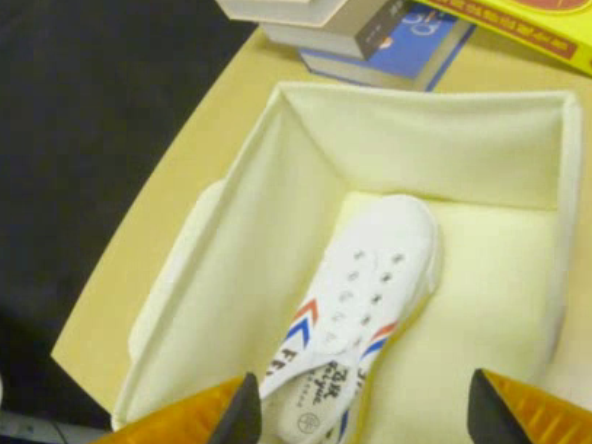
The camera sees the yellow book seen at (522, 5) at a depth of 354 mm.
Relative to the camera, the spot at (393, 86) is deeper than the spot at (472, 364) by 142 mm.
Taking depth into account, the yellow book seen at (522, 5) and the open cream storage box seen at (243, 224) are 339 mm apart.
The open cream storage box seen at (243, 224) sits 301 mm from the camera.
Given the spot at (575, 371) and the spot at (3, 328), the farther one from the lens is the spot at (3, 328).
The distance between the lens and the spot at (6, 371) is 857 mm.
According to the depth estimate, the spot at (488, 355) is 303 mm from the camera.
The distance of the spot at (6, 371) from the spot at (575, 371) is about 1077 mm.
